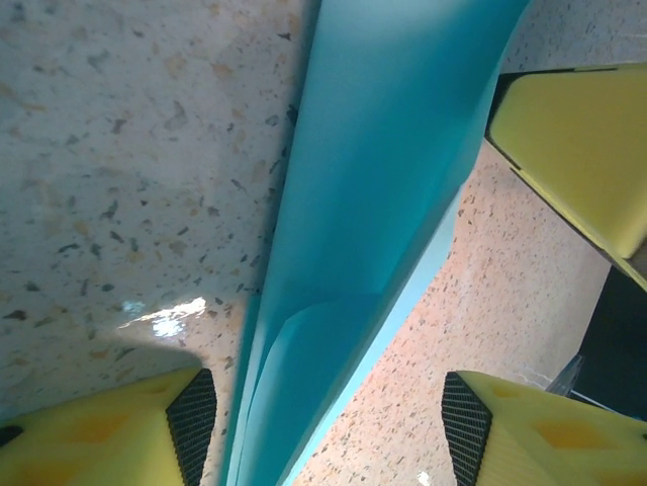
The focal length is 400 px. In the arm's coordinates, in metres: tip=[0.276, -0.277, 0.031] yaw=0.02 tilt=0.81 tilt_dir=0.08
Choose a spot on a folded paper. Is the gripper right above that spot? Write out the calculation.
Folded paper: pixel (374, 203)
Going straight down, the gripper lands at: (282, 353)
Offset right in the image ≈ 0.035 m
Offset up in the image ≈ 0.034 m
Image right, in the arm's axes = (cos(yaw), sin(yaw)) = (cos(0.02), sin(0.02)) = (1.000, 0.020)
Image up, in the arm's axes = (-sin(yaw), cos(yaw)) = (-0.020, 1.000)
Move = offset right * image right + offset up * image up = 0.035 * (1.000, 0.020) + 0.034 * (-0.020, 1.000) = (0.034, 0.035) m
New position = tip + move = (0.276, -0.277) + (0.034, 0.035) = (0.310, -0.242) m
Length of the move = sqrt(0.034^2 + 0.035^2) = 0.049 m
Lined up (within 0.02 m)? 0.049 >= 0.02, so no
